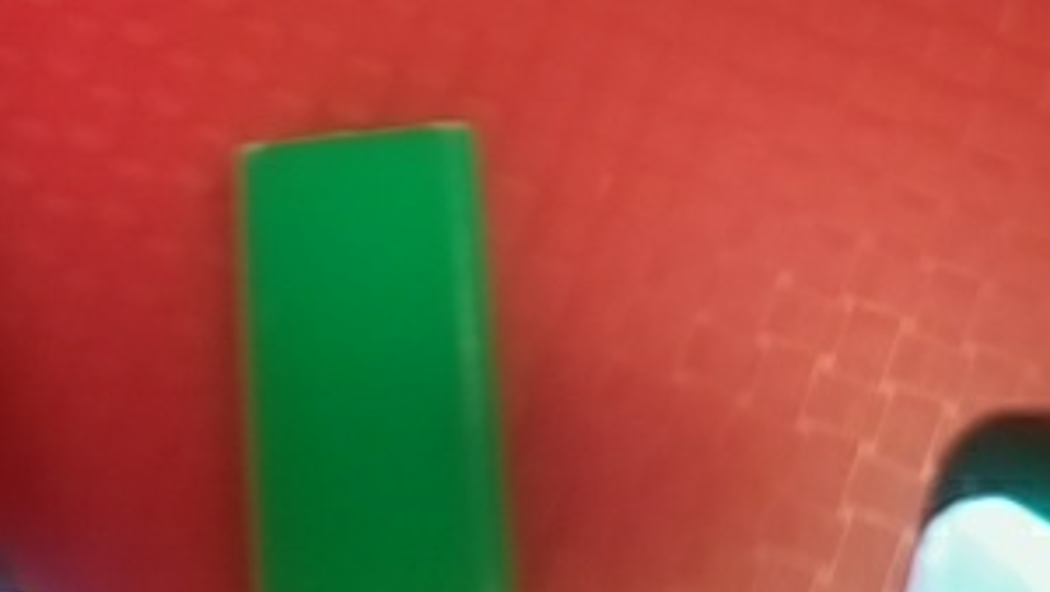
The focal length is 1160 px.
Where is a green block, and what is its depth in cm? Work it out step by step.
Location: (372, 394)
Edge pixels: (245, 403), (497, 386)
Span in pixels = √((497 − 245)² + (403 − 386)²) = 253 px
Real span ≈ 2.9 cm
Distance = focal length × real span / span in pixels = 1160 × 2.9 / 253 = 13.3 cm
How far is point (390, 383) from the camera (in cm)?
13.4
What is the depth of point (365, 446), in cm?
13.3
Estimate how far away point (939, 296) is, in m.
0.148
